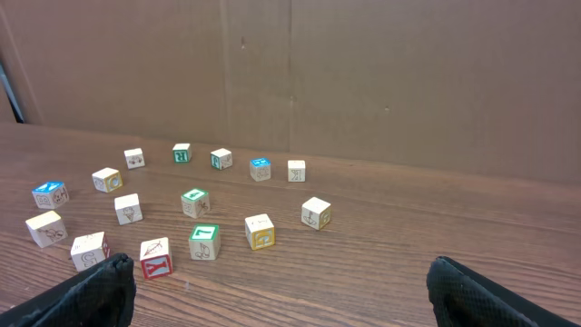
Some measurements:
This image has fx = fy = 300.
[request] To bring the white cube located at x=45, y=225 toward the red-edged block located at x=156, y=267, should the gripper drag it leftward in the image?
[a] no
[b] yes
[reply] a
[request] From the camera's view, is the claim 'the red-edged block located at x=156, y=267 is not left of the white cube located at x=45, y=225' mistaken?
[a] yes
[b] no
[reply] b
